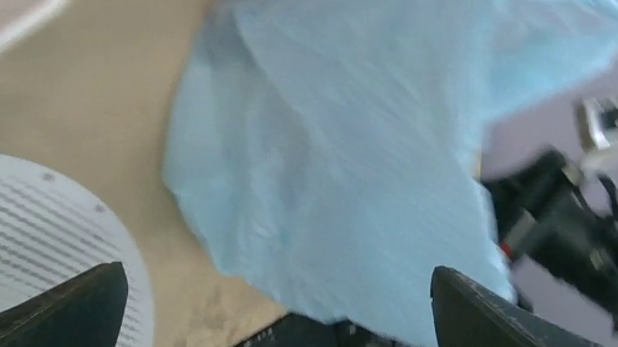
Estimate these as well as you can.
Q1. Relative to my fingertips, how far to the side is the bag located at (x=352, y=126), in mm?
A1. right: 31 millimetres

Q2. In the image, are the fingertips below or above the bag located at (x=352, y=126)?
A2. below

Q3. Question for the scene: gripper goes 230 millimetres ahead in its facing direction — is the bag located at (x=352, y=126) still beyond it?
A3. no

